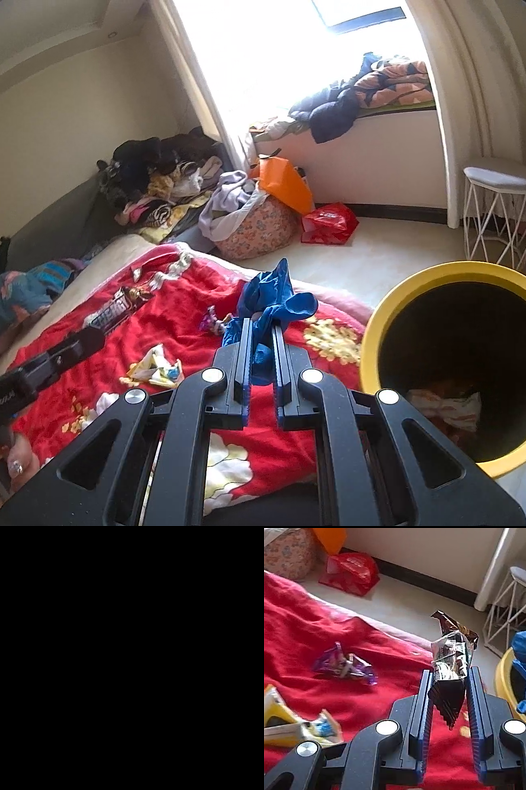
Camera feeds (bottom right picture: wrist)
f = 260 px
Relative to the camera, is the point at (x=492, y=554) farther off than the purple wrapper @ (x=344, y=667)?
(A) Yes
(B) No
(A)
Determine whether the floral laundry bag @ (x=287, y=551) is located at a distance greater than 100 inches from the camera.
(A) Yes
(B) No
(B)
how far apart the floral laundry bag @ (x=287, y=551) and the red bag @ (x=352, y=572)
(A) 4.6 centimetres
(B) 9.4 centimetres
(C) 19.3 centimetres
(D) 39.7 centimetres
(D)
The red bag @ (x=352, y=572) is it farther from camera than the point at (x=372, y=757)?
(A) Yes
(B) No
(A)
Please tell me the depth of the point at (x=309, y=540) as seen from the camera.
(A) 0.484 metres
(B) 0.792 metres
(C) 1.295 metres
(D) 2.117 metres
(C)
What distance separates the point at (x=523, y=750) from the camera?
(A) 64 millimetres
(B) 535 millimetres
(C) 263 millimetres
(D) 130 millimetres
(A)
